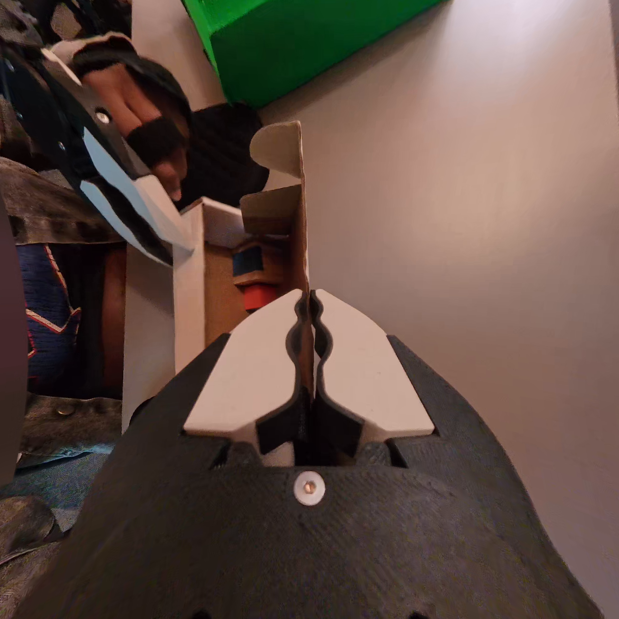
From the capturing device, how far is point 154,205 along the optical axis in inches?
7.24

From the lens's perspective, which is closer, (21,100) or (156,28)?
(21,100)

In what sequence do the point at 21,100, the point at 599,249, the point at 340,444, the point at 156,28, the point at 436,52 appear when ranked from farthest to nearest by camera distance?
the point at 156,28 > the point at 436,52 > the point at 599,249 > the point at 21,100 > the point at 340,444

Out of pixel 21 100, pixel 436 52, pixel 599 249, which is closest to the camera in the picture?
pixel 21 100

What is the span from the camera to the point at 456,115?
28.4 centimetres

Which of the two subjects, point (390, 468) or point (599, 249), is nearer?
point (390, 468)

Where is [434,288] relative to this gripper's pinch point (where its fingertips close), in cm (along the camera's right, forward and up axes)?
(13.4, 13.4, 1.4)

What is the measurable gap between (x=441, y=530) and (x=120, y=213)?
272 millimetres

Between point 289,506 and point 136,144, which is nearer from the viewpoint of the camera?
point 289,506

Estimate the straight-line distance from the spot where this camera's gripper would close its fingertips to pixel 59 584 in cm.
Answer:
12.2

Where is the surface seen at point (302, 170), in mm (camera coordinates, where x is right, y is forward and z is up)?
(-4, 144, 77)

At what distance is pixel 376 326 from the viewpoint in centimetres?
10.0

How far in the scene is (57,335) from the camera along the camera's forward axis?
305 millimetres

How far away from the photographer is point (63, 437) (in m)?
0.298

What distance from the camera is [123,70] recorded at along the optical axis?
18.1 centimetres

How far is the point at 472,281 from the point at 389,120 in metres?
0.205

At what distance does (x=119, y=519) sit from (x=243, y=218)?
0.200 metres

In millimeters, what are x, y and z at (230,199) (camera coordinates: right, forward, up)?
(-94, 311, 132)

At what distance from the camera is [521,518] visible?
0.163 ft

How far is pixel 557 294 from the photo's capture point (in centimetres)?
25.7

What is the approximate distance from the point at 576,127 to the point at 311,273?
1.004 ft

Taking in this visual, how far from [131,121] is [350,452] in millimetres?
245

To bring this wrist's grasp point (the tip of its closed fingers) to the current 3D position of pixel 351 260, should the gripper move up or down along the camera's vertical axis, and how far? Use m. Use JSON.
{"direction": "up", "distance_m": 0.047}

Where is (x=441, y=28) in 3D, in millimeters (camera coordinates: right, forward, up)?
(149, 292, 316)

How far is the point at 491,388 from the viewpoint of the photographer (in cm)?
26.3

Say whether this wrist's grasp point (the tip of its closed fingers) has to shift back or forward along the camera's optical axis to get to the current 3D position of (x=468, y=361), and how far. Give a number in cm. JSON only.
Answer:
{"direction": "forward", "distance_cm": 12.4}

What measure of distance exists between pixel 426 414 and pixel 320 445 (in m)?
0.091
